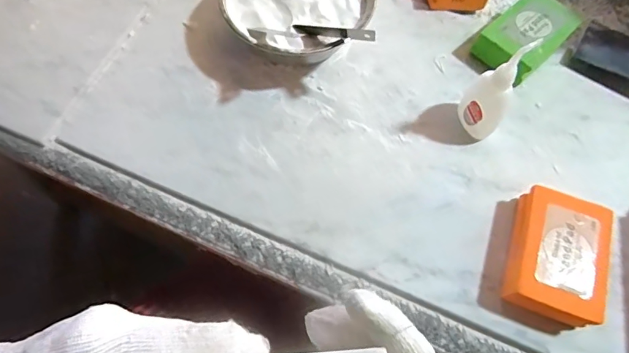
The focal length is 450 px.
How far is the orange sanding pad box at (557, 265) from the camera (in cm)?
34.8
